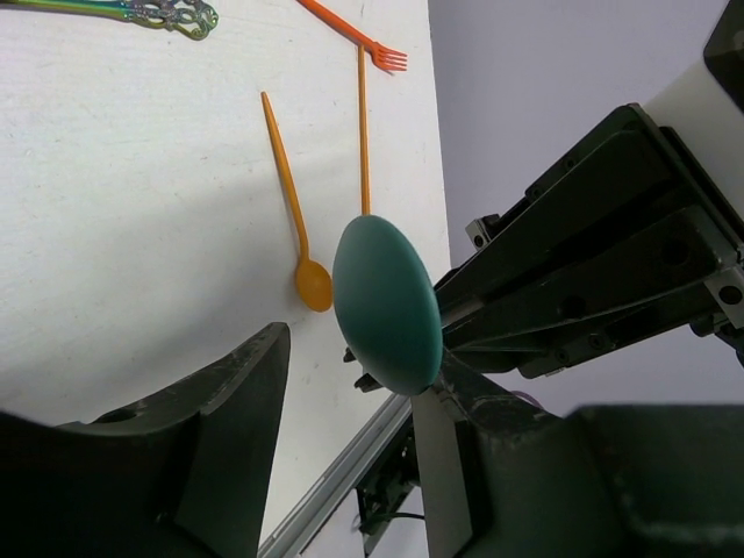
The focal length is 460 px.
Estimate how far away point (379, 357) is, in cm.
10.3
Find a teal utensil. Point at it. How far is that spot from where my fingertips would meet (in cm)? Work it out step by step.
Where the fingertips would meet: pixel (346, 334), depth ≈ 14.9 cm
Teal utensil: pixel (386, 307), depth ≈ 9.7 cm
Forward = object depth - fingertip depth = 9.7 - 14.9 = -5.2 cm
Right of the fingertips ≈ 1.0 cm
Down from the fingertips ≈ -1.2 cm
Total distance = √(forward² + right² + down²) = √((-5.2)² + 1.0² + (-1.2)²) = 5.4 cm
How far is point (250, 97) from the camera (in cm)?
32.3
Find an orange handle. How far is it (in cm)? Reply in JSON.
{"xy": [334, 22], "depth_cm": 39.2}
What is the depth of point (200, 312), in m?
0.299
